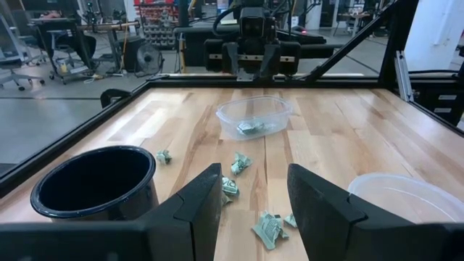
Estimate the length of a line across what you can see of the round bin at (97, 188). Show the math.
True span ≈ 10.4 cm
Opposite edges: (36, 184), (153, 182)
Apparent span = √((153 - 36)² + (184 - 182)²) = 117 px
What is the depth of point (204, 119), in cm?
56.3
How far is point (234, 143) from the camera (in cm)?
46.6
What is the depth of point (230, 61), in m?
0.430
